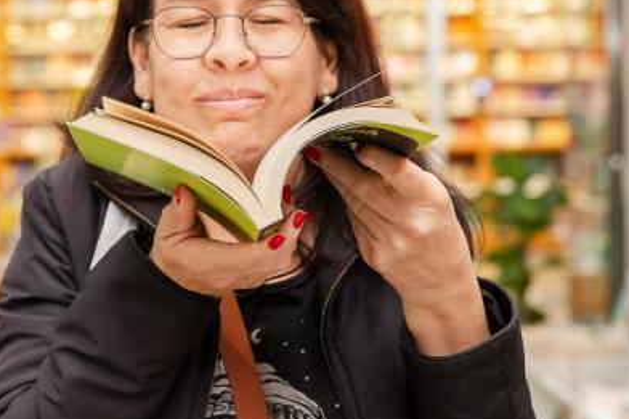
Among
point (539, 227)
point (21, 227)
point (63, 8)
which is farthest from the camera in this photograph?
point (63, 8)

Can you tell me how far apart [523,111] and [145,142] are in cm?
1187

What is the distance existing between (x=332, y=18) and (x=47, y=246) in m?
0.37

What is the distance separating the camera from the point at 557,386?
15.0ft

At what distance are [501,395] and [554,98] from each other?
38.4 ft

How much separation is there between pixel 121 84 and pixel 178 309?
39cm

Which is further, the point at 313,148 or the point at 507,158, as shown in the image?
the point at 507,158

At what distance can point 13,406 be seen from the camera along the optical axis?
125 cm

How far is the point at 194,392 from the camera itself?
1.27 metres

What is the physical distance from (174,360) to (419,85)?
443 inches

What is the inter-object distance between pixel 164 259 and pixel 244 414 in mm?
184

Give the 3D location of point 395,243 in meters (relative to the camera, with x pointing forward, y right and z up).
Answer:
(1.21, 0.07, -0.03)

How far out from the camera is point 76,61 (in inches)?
494

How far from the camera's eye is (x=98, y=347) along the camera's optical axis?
3.92 feet

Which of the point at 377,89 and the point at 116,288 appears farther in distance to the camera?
the point at 377,89

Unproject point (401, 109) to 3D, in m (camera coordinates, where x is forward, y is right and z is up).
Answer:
(1.15, 0.07, 0.08)

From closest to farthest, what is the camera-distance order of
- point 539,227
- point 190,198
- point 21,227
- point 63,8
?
point 190,198 → point 21,227 → point 539,227 → point 63,8

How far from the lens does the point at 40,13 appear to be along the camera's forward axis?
12.4 meters

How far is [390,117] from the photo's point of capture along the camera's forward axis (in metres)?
1.11

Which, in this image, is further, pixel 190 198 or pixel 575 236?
pixel 575 236

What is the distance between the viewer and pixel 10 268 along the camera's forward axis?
133 centimetres

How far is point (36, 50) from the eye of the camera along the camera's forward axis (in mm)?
12396

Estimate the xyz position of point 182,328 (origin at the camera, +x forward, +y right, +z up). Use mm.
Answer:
(1204, -119, -106)
